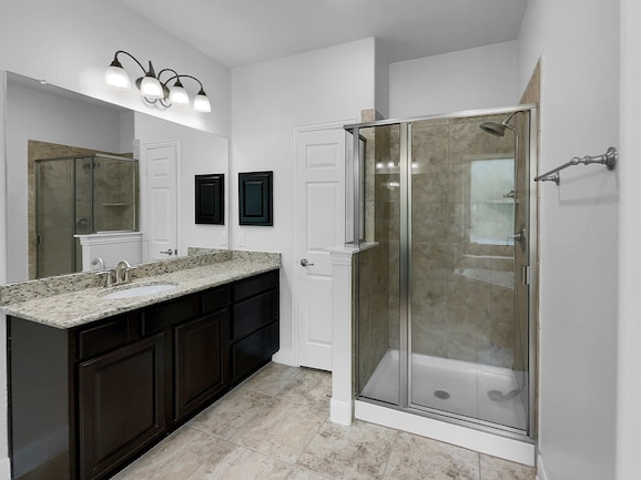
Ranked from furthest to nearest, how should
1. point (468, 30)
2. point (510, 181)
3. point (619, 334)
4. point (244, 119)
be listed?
point (244, 119)
point (468, 30)
point (510, 181)
point (619, 334)

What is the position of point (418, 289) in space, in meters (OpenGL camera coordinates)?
(0.70, -0.36, -2.37)

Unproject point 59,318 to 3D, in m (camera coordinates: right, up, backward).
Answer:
(-1.17, -0.36, -1.52)

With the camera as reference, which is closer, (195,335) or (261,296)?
(195,335)

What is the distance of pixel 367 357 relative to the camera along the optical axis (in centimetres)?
244

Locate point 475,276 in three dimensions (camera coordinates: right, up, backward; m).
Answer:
(1.11, -0.26, -2.37)

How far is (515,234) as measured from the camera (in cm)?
211

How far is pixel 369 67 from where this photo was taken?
272cm

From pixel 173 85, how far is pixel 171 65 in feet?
0.52

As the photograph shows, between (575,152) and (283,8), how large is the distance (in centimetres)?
207

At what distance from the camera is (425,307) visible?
7.91 ft

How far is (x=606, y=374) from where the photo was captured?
3.01ft

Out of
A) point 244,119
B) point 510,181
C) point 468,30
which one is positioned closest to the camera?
point 510,181

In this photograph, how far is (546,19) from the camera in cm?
166

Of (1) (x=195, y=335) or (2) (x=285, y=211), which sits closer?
(1) (x=195, y=335)

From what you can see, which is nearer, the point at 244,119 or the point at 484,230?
the point at 484,230

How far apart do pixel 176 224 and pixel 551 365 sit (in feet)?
8.92

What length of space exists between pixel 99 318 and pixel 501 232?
93.7 inches

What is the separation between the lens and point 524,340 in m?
2.02

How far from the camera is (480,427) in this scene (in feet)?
6.46

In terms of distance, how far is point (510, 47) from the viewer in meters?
2.76

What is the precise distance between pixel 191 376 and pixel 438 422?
5.28ft

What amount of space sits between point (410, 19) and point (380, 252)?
1730 millimetres
